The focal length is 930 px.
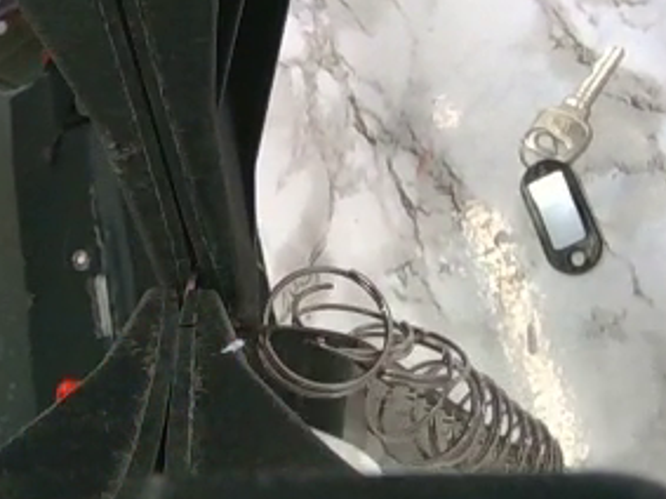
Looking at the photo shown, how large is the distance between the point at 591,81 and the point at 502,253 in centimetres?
7.9

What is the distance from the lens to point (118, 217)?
50.6 centimetres

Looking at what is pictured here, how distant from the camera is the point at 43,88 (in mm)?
566

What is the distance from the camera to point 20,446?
84 millimetres

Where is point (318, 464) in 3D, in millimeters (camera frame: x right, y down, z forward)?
(-1, 18, 80)

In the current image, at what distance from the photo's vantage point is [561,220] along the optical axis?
1.244ft

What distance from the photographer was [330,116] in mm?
451

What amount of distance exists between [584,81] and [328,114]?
12.3 cm

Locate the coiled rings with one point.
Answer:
[410, 382]

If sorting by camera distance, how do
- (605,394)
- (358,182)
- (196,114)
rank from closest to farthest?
(196,114), (605,394), (358,182)

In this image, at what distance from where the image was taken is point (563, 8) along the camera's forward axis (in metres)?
0.401

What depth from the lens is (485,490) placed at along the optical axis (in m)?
0.035

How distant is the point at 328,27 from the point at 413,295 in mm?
147

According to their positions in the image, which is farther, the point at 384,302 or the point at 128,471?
the point at 384,302

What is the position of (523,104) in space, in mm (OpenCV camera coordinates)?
(80, -62, 401)

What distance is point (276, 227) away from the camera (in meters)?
0.454

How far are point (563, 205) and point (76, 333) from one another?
0.272 meters

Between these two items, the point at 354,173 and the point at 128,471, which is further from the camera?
the point at 354,173
